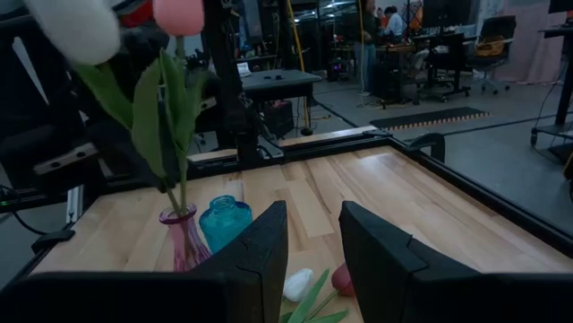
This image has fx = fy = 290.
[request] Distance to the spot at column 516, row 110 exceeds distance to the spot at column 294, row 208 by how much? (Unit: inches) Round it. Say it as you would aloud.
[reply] one hundred thirteen inches
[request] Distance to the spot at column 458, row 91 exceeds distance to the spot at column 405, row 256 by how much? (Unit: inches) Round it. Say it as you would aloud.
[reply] one hundred sixty-one inches
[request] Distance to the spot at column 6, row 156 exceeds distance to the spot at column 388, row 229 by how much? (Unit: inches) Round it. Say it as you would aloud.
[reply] six inches
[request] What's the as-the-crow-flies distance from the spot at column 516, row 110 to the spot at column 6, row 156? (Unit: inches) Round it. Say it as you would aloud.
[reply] one hundred seventy-one inches
